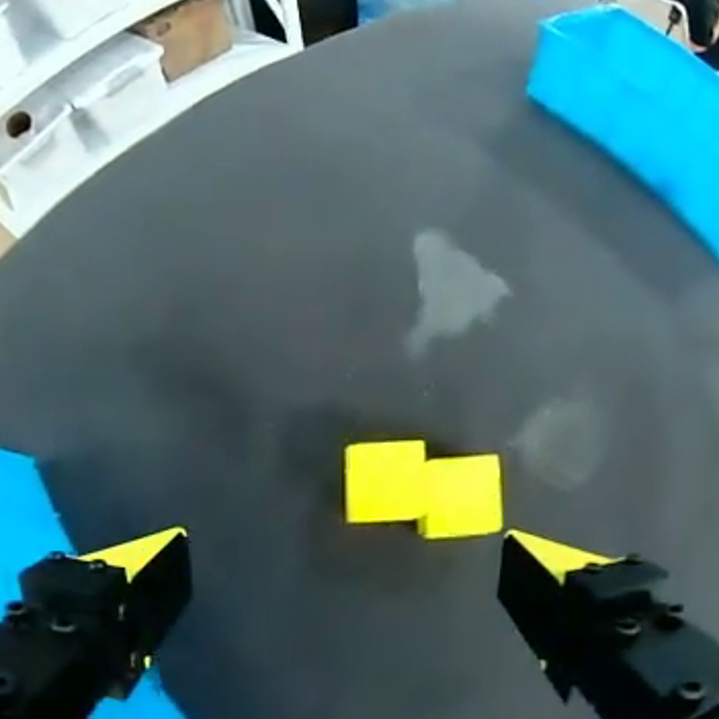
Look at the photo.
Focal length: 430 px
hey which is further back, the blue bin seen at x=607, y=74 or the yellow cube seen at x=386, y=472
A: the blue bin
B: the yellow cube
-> A
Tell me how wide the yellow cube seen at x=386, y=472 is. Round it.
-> 3 cm
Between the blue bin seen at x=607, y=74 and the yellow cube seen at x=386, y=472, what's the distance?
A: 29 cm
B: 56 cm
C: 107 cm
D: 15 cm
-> A
